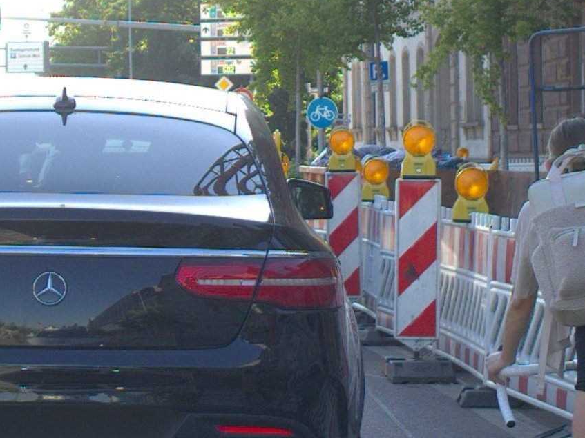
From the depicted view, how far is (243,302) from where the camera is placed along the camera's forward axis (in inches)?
279

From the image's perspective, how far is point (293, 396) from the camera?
7.05 m

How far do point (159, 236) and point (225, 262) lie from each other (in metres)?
0.21

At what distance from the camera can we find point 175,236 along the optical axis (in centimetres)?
708

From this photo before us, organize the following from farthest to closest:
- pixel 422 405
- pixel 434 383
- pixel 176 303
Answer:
pixel 434 383 > pixel 422 405 > pixel 176 303

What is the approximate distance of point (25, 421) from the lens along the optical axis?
6.97 metres

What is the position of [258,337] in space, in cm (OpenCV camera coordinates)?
(-10, 36, 714)

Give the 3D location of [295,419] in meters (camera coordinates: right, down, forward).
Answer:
(0.01, 0.59, 7.07)

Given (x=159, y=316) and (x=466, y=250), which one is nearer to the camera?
(x=159, y=316)

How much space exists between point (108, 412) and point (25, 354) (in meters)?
0.32

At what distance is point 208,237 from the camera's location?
714 cm

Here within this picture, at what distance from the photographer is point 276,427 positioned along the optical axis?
7065mm

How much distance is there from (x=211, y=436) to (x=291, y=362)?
357 mm

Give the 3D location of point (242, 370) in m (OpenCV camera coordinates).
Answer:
(-0.15, 0.45, 7.11)

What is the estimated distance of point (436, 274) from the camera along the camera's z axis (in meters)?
15.4

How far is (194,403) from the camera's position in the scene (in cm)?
692

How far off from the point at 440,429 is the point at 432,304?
2615 millimetres

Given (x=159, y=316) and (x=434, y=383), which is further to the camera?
(x=434, y=383)

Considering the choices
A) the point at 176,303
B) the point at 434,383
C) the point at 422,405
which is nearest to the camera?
the point at 176,303

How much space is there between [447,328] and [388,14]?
28.6m

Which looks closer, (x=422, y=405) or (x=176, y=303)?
(x=176, y=303)

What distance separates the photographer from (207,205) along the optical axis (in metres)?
7.21

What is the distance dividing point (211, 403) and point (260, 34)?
175ft
